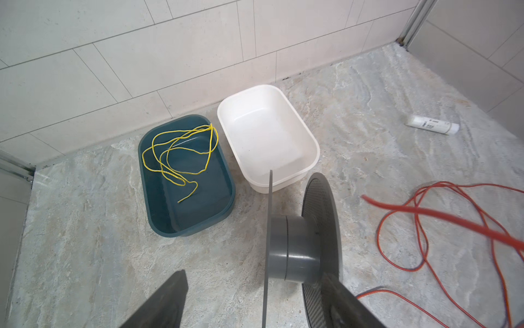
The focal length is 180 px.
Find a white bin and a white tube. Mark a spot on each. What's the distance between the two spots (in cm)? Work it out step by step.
White bin: pixel (271, 140), depth ≈ 45.4 cm
White tube: pixel (421, 122), depth ≈ 42.7 cm
Difference across the image ≈ 34.9 cm
Depth difference = 45.4 - 42.7 = 2.7 cm
Distance = sqrt(difference across the image^2 + depth difference^2) = sqrt(34.9^2 + 2.7^2) = 35.0 cm
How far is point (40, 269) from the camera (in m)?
0.363
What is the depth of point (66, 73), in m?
0.372
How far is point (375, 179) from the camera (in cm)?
39.6
